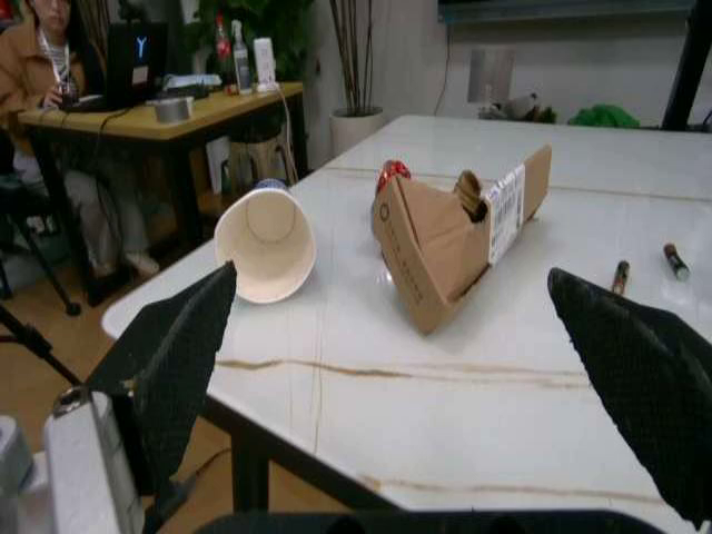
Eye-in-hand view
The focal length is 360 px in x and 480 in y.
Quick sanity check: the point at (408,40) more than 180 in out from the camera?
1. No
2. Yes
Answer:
1
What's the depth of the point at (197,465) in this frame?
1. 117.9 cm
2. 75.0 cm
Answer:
1
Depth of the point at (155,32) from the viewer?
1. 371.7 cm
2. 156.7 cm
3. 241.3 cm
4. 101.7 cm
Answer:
2
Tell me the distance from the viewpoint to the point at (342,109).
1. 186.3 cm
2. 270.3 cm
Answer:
2
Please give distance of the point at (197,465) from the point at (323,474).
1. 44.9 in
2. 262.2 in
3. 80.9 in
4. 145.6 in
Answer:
1
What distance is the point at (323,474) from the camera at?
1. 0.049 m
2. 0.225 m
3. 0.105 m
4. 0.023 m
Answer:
2
